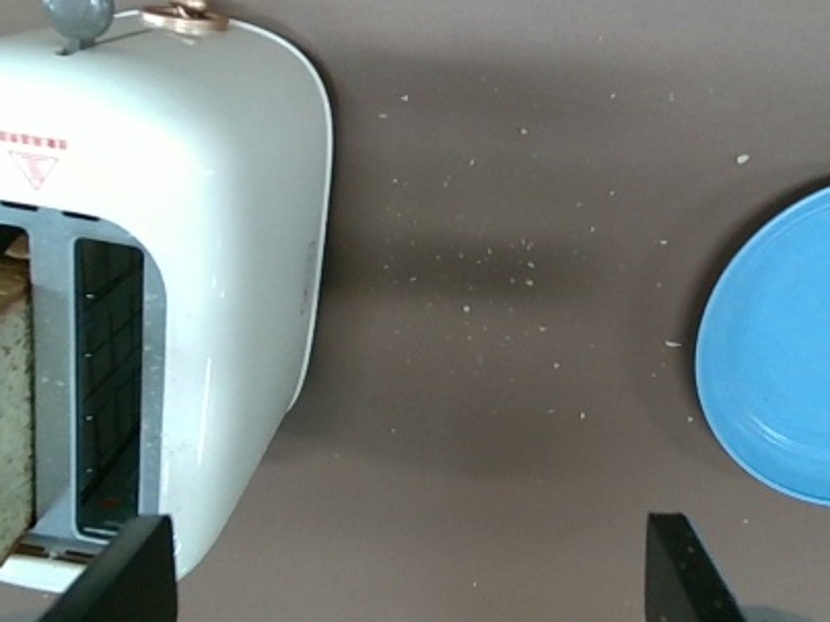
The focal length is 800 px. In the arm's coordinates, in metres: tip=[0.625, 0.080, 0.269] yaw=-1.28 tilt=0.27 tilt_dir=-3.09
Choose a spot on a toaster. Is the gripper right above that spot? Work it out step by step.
Toaster: pixel (213, 200)
Spot straight below the gripper: (476, 169)
Offset right in the picture ~ -0.082 m
Offset up in the picture ~ 0.032 m (measured in the arm's xy plane; from this camera angle, the point appears below the landing spot)
Picture right, in the arm's axes = (cos(yaw), sin(yaw)) = (cos(-1.28), sin(-1.28)) = (0.287, -0.958)
Picture up, in the arm's axes = (-sin(yaw), cos(yaw)) = (0.958, 0.287)
Move = offset right * picture right + offset up * picture up = -0.082 * (0.287, -0.958) + 0.032 * (0.958, 0.287) = (0.007, 0.088) m
Target = tip + move = (0.625, 0.080) + (0.007, 0.088) = (0.632, 0.168) m
Distance to move = sqrt(0.007**2 + 0.088**2) = 0.088 m
Lined up (within 0.02 m)? 0.088 >= 0.02, so no
